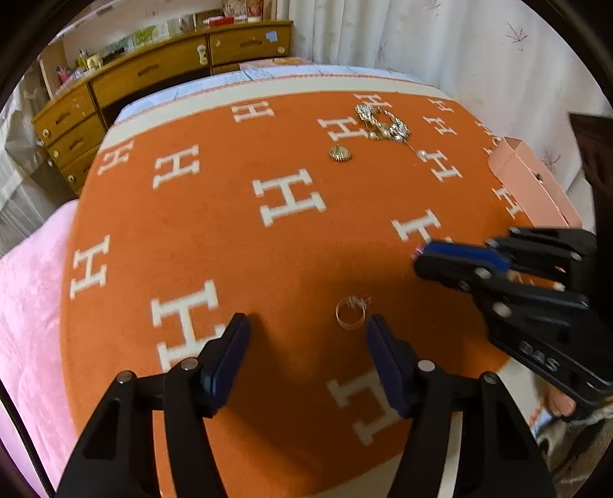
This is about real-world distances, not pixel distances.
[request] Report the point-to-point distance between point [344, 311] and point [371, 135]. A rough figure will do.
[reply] about 187 millimetres
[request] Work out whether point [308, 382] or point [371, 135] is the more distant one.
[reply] point [371, 135]
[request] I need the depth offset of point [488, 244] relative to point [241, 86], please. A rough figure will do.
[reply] about -161 millimetres
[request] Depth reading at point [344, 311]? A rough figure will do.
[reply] about 132 millimetres
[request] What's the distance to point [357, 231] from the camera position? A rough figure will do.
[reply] about 159 millimetres
